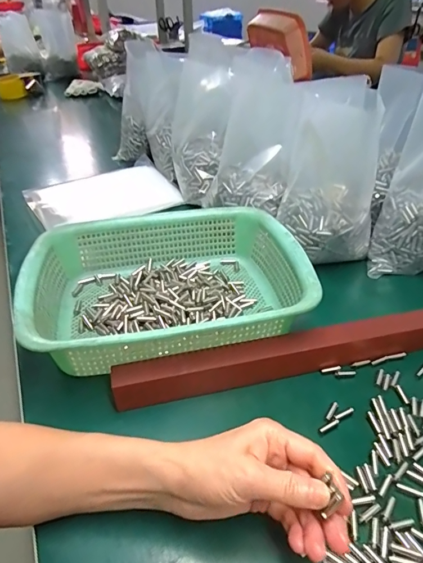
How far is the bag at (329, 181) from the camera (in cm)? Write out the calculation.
Edge pixels: (338, 78), (318, 264)
Physical size ≈ 24.9 cm
Size in pixels = √((338 - 318)² + (264 - 78)²) = 187 px
Focal length ≈ 390 px
Depth = focal length × physical size / size in pixels = 390 × 24.9 / 187 = 51.9 cm
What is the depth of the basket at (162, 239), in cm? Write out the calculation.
Edge pixels: (13, 310), (314, 268)
Physical size ≈ 35.4 cm
Size in pixels = √((314 - 13)² + (310 - 268)²) = 304 px
Depth = focal length × physical size / size in pixels = 390 × 35.4 / 304 = 45.4 cm
